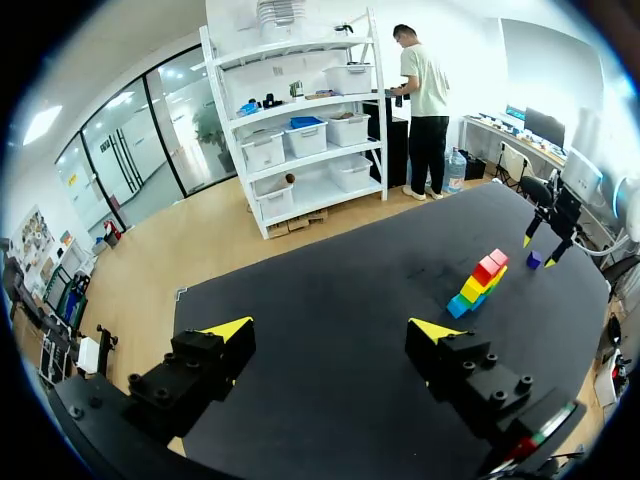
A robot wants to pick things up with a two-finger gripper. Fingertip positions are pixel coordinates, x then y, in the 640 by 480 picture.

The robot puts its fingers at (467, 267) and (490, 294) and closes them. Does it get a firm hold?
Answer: Yes

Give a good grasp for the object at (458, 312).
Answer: [[465, 269], [505, 281]]

